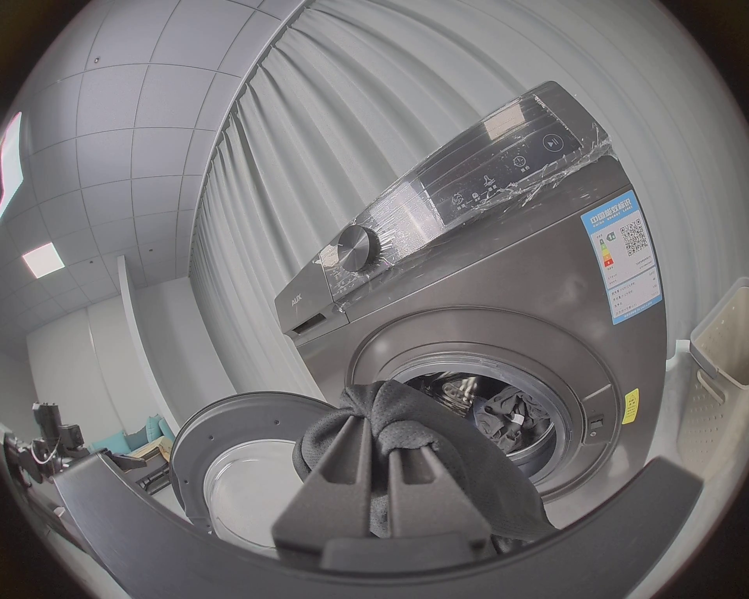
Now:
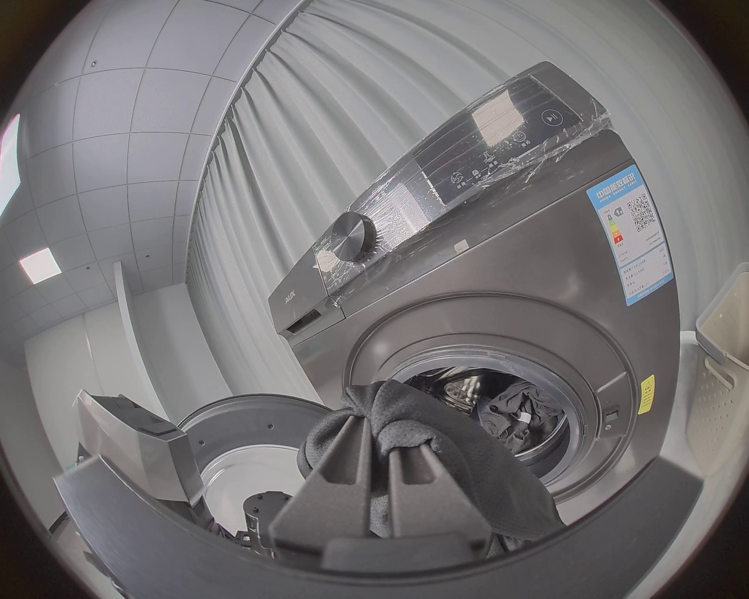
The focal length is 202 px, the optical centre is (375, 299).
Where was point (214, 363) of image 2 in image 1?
[216, 357]
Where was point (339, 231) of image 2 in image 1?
[344, 243]
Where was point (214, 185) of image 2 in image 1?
[218, 181]
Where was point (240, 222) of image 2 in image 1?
[244, 219]
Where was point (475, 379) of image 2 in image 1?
[473, 380]
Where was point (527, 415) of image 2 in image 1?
[520, 417]
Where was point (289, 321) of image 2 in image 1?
[295, 323]
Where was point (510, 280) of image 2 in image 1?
[503, 297]
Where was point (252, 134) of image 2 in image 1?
[258, 131]
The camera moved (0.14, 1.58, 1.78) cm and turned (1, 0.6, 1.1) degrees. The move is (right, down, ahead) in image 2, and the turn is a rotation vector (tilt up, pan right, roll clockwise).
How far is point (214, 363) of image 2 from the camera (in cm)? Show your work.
Same point in image 1: (216, 357)
Lens distortion: too large to triangulate
Depth ≈ 302.1 cm
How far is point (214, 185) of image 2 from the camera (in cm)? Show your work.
Same point in image 1: (218, 181)
Lens distortion: too large to triangulate
Depth ≈ 155.4 cm
